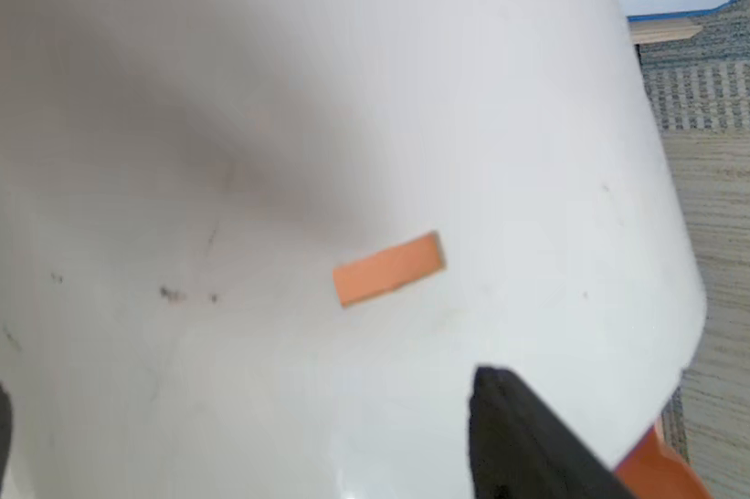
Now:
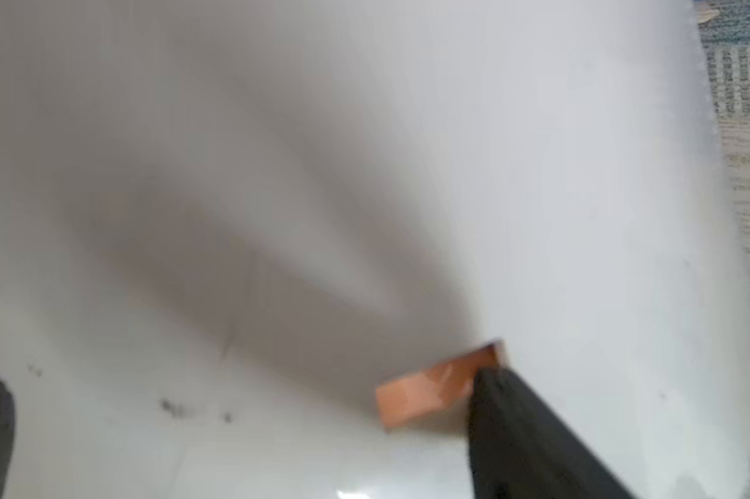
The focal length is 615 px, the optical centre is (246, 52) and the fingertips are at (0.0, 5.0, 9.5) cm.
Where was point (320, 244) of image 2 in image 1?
[282, 151]
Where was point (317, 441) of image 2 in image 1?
[288, 319]
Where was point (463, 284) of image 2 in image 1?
[402, 192]
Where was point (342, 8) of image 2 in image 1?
out of view
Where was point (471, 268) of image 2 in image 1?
[408, 182]
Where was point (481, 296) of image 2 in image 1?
[418, 202]
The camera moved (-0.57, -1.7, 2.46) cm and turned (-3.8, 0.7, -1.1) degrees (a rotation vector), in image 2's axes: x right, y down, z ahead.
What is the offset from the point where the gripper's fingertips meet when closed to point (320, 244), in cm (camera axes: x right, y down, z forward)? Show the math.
Match in image 1: (282, 151)
Lens distortion: small
With the camera's turn undone = (282, 151) rotated by (3.8, -0.7, 1.1) degrees = (273, 110)
Shift in y = 110 − 244 = -134 px
Pixels from centre = 110 − 52 = 58 px
Depth = (focal length × move down − pixels from centre × move ahead) / shift = (615 × (-1.7) − 58 × 2.46) / (-134) = (-1045.5 − 142.68) / (-134) = -1188.18 / (-134) = 8.9 cm
Right of the camera ≈ 1.1 cm
Down from the camera ≈ 2.6 cm
From the fingertips = (right, down, depth) − fingertips = (1.1, 2.6, 8.9) − (0.0, 5.0, 9.5) = (1.1, -2.4, -0.6) cm
Would the fingertips close on that exact spot? no
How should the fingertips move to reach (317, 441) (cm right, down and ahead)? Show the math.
Match in image 1: (288, 319)
Lens distortion: small
With the camera's turn undone = (288, 319) rotated by (3.8, -0.7, 1.1) degrees = (275, 272)
Shift in y = 272 − 441 = -169 px
Pixels from centre = 272 − 52 = 220 px
Depth = (focal length × move down − pixels from centre × move ahead) / shift = (615 × (-1.7) − 220 × 2.46) / (-169) = (-1045.5 − 541.2) / (-169) = -1586.7 / (-169) = 9.4 cm
Right of the camera ≈ 1.1 cm
Down from the camera ≈ 5.6 cm
From the fingertips = (right, down, depth) − fingertips = (1.1, 5.6, 9.4) − (0.0, 5.0, 9.5) = (1.1, 0.6, -0.1) cm
Would the fingertips close on that exact spot? yes
